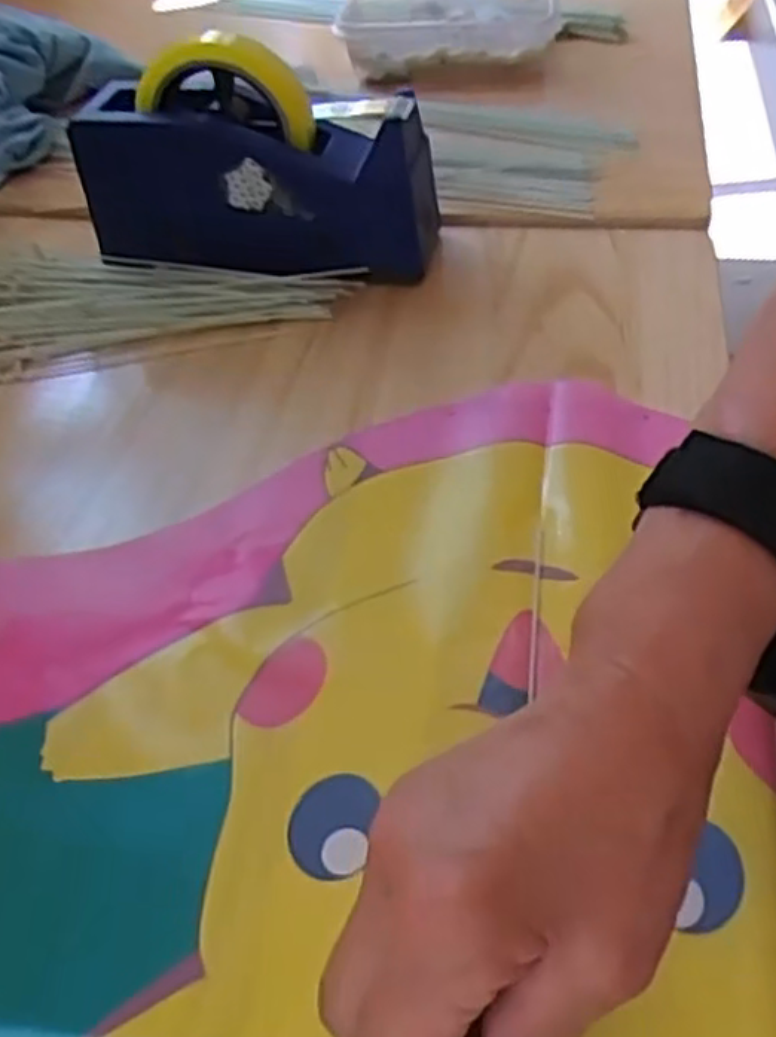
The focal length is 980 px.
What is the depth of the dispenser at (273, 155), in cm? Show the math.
Edges: (68, 138), (434, 171)
Actual size ≈ 21.6 cm
Apparent size = √((434 − 68)² + (171 − 138)²) = 367 px
Depth = focal length × actual size / apparent size = 980 × 21.6 / 367 = 57.7 cm
